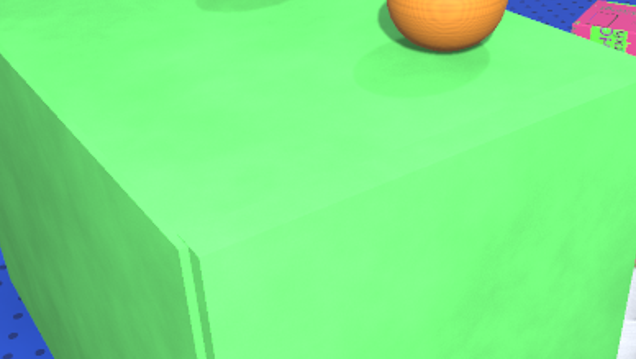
Question: I need to know which of the surface at (115, 174) and the surface at (245, 102) is farther from the camera.
Answer: It's the surface at (245, 102).

Question: depth from camera for the surface at (417, 158)
Measure in inches. No need to be exact.
Answer: The depth is 13 inches.

Question: Need depth of the surface at (7, 217) from the camera. Measure in inches. No need to be exact.
Answer: Roughly 26 inches from the viewpoint.

Question: Is the surface at (82, 356) farther from the camera than the surface at (402, 81), or is it the other way around?
Answer: The surface at (82, 356) is deeper.

Question: Estimate the distance from the camera to the surface at (489, 233). Measure in inches. No need to be exact.
Answer: 14 inches from the camera.

Question: What is the distance between the surface at (82, 356) and the surface at (7, 217), measured point to point? Measure in inches. No need to be exact.
Answer: Straight line: 6 inches.

